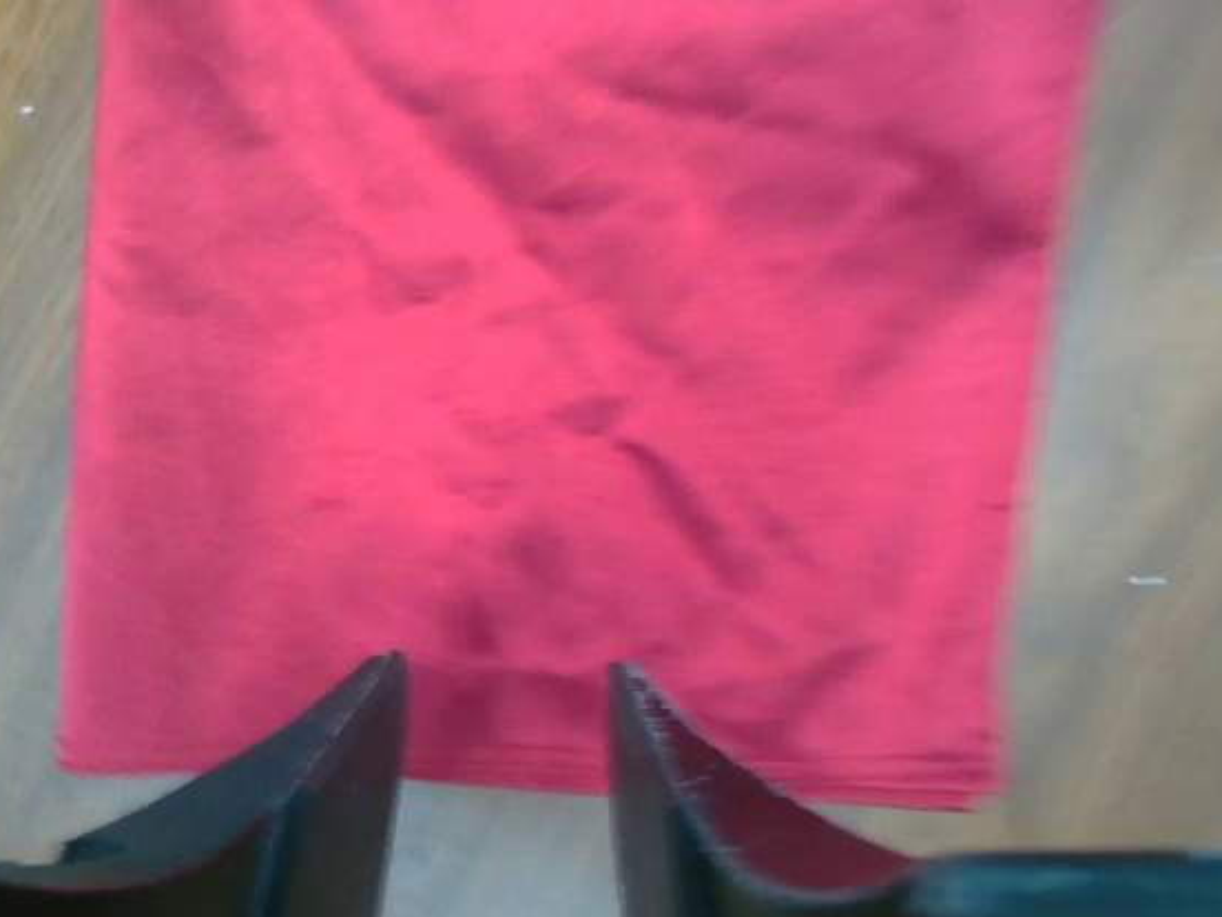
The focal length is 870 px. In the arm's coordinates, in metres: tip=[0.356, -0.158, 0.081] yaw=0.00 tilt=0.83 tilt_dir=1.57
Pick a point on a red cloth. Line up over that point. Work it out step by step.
Red cloth: pixel (534, 342)
Where the gripper would land: (514, 635)
Gap right in the picture ≈ 0.004 m
Gap up in the picture ≈ 0.072 m
Picture right, in the arm's axes = (cos(yaw), sin(yaw)) = (cos(0.00), sin(0.00)) = (1.000, 0.000)
Picture up, in the arm's axes = (-sin(yaw), cos(yaw)) = (0.000, 1.000)
Move = gap right × picture right + gap up × picture up = 0.004 × (1.000, 0.000) + 0.072 × (0.000, 1.000) = (0.004, 0.072) m
Goal = tip + move = (0.356, -0.158) + (0.004, 0.072) = (0.360, -0.086) m
Distance to move = √(0.004² + 0.072²) = 0.072 m
Lined up before the move (within 0.02 m)? 0.072 ≥ 0.02, so no
